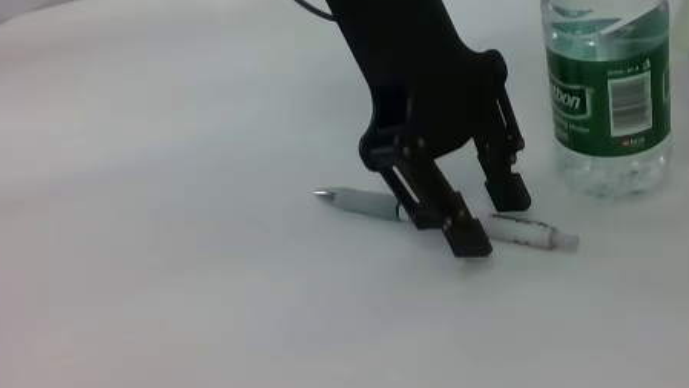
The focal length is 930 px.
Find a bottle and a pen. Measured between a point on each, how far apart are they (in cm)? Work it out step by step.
Bottle: at (606, 23), depth ≈ 42.0 cm
Pen: at (522, 230), depth ≈ 46.0 cm
Offset in the image plane ≈ 10.5 cm
Depth offset = 46.0 - 42.0 = 4.0 cm
Distance = sqrt(offset in the image plane^2 + depth offset^2) = sqrt(10.5^2 + 4.0^2) = 11.2 cm
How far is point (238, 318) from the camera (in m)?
0.43
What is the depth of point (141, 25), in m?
0.78
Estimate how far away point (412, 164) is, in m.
0.39
